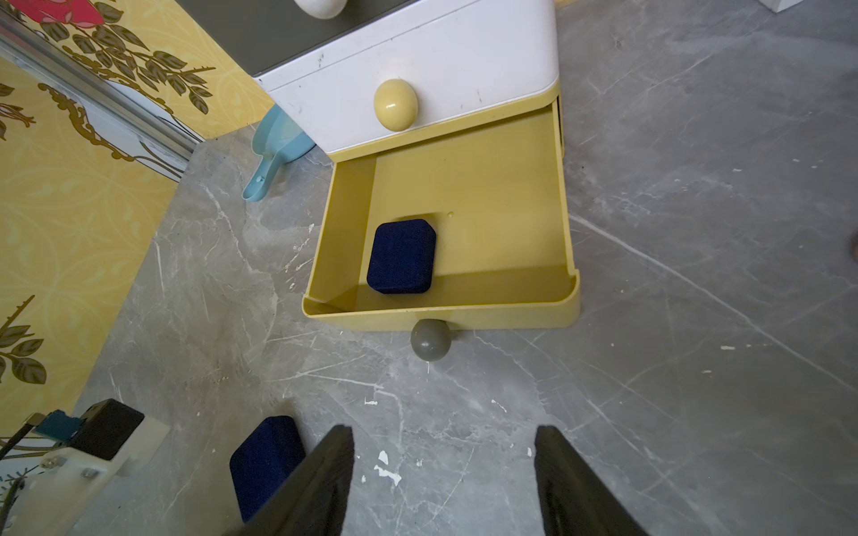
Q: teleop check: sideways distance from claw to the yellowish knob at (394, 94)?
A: Left: 3 cm
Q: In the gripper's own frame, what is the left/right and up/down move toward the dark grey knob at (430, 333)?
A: Left: 1 cm, down: 4 cm
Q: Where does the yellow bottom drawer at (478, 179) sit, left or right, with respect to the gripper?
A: Right
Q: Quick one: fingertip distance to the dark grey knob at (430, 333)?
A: Approximately 11 cm
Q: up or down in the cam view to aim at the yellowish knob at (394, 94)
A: Up
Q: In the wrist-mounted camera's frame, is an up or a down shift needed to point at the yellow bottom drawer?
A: Up
